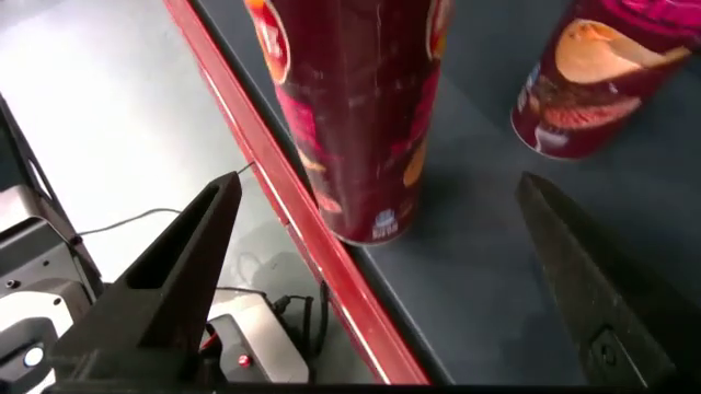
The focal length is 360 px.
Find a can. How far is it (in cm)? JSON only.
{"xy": [621, 44], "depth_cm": 16.6}
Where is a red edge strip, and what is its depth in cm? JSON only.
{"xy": [378, 337], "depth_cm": 21.3}
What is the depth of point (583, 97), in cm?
19.9
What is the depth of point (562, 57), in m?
0.197
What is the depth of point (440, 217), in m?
0.229
